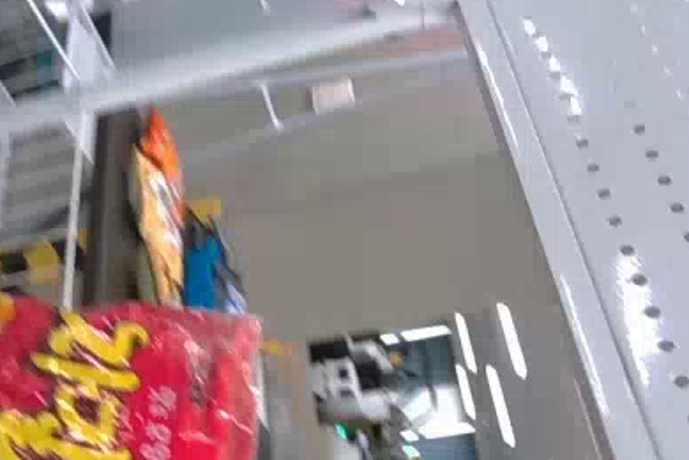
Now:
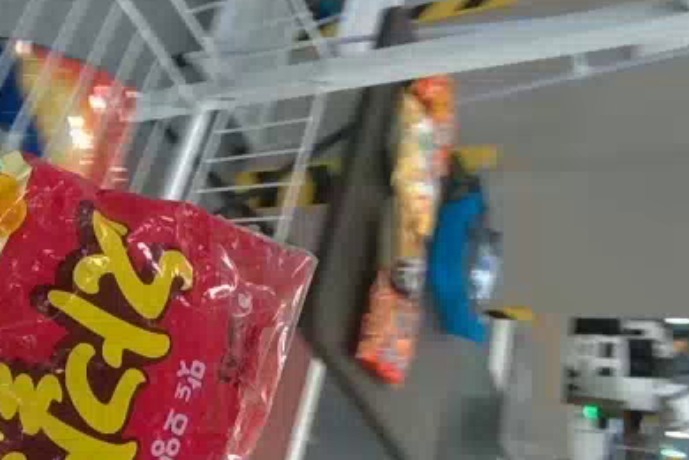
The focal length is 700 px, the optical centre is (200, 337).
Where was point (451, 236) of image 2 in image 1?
[199, 279]
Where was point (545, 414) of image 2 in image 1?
[306, 441]
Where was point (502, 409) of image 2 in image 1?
[271, 445]
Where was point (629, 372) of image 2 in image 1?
[361, 388]
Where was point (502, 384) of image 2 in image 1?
[266, 422]
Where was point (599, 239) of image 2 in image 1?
[321, 268]
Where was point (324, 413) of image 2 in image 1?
out of view
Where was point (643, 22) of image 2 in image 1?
[345, 26]
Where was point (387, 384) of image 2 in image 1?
hidden
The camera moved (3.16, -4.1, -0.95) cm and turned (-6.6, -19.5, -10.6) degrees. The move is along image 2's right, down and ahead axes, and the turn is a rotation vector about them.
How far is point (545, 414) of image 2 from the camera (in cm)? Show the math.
Match in image 1: (306, 441)
Lens distortion: small
Without the rotation = (306, 441) rotated by (6.6, 19.5, 10.6) degrees = (553, 410)
Shift in x = 553 - 545 = 8 px, too small to triangulate
Depth by eye ~ 604.6 cm
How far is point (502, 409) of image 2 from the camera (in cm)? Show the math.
Match in image 1: (271, 445)
Lens distortion: small
Without the rotation = (271, 445) rotated by (6.6, 19.5, 10.6) degrees = (511, 405)
Shift in x = 511 - 502 = 9 px, too small to triangulate
Depth by eye ~ 544.2 cm
